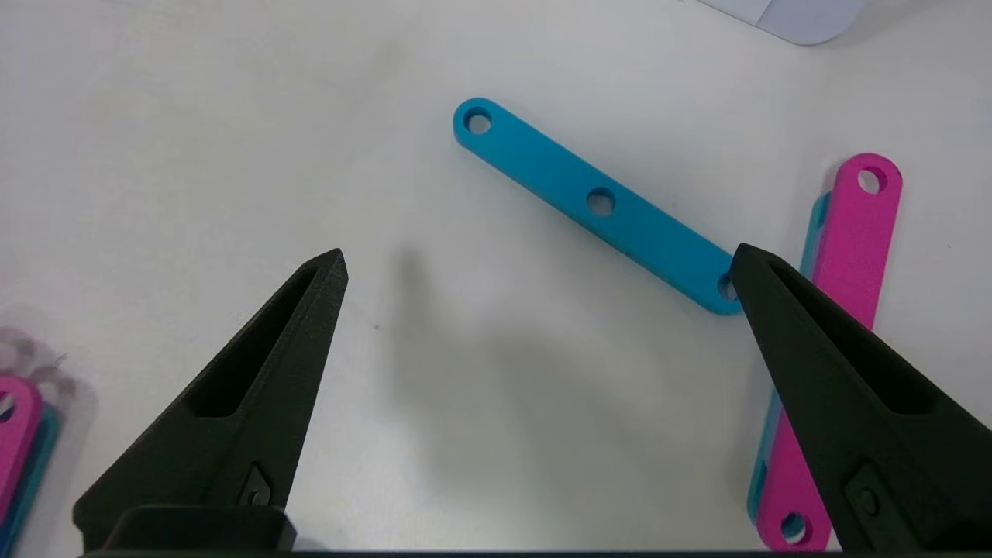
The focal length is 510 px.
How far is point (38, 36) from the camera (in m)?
0.19
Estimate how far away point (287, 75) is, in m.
0.18
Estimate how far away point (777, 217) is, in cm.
17.4
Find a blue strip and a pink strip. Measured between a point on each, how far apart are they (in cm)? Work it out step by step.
Blue strip: at (638, 229), depth ≈ 16.6 cm
Pink strip: at (859, 227), depth ≈ 16.1 cm
Offset in the image plane ≈ 7.0 cm
Depth offset = 16.6 − 16.1 = 0.5 cm
Total distance = √(offset in the image plane² + depth offset²) = √(7.0² + 0.5²) = 7.0 cm
